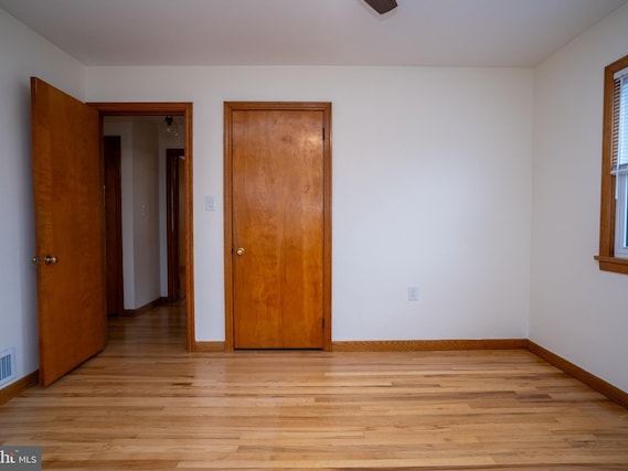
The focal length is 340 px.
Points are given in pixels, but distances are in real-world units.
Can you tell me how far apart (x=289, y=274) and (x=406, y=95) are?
1.85 m

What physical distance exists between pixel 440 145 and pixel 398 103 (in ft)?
1.69

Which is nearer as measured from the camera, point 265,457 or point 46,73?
point 265,457

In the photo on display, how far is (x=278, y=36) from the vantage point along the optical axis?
2.40m

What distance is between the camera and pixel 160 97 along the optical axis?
289 cm

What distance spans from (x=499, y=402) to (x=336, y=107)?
2.49m

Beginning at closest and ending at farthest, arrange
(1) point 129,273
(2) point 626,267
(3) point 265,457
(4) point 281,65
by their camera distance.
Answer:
(3) point 265,457
(2) point 626,267
(4) point 281,65
(1) point 129,273

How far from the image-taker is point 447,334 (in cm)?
297

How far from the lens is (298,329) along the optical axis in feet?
9.67

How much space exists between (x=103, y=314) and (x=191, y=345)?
2.68 ft

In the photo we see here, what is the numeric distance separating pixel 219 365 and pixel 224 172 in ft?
5.20

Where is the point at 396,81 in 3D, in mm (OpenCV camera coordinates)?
(712, -1328, 2877)

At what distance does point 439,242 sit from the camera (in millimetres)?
2940

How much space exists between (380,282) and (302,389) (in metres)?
1.13

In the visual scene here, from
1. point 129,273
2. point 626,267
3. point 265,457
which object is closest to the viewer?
point 265,457

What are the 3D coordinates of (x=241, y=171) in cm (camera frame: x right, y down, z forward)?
(-63, -55, 291)

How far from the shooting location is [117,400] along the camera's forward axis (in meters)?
2.14

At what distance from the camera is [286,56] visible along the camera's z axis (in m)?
2.70

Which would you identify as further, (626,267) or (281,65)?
(281,65)

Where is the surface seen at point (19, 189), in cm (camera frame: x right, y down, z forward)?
(-196, -31, 226)

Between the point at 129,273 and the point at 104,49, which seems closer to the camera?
the point at 104,49

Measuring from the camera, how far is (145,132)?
4.29 m

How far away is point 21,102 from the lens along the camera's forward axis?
2.27m
